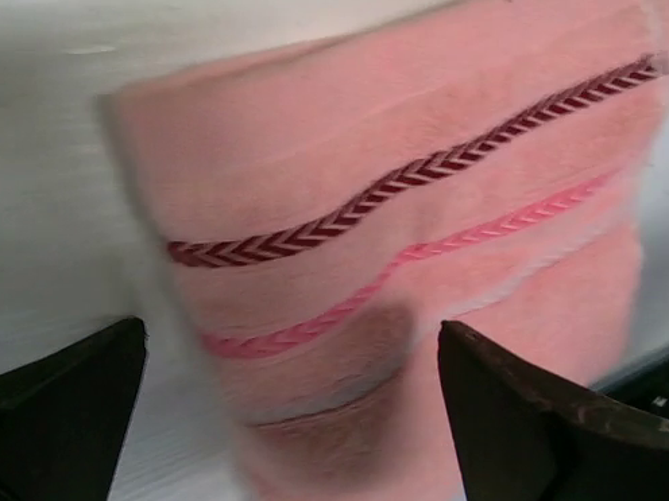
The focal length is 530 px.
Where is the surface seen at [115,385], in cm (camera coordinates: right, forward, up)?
(-5.4, 12.6, -3.3)

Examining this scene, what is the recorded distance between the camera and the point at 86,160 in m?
0.122

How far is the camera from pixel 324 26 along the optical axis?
0.467 ft

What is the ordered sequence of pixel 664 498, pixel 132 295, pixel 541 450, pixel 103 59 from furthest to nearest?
pixel 132 295 > pixel 103 59 > pixel 541 450 > pixel 664 498

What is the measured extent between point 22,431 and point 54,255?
0.176 ft

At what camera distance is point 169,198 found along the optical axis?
126 mm

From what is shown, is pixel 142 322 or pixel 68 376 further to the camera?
pixel 142 322

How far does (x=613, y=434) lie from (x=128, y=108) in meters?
0.113

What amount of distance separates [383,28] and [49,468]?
13.6 cm

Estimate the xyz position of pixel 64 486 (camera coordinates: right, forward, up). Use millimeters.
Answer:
(-53, 99, -47)

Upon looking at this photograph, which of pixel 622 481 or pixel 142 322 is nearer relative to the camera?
pixel 622 481

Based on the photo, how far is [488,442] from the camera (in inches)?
4.20

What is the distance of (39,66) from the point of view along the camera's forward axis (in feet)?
0.359

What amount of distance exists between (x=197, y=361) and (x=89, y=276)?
46mm

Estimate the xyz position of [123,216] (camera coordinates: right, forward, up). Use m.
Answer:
(-0.054, 0.132, 0.009)

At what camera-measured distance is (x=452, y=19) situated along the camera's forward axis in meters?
0.144

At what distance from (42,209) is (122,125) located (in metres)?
0.027

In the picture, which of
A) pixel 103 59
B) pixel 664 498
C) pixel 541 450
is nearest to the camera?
pixel 664 498

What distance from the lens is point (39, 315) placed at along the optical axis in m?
0.130

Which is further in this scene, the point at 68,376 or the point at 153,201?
the point at 153,201

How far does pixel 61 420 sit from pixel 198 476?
0.323ft

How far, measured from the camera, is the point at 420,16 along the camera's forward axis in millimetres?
157

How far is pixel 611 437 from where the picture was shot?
2.69 inches
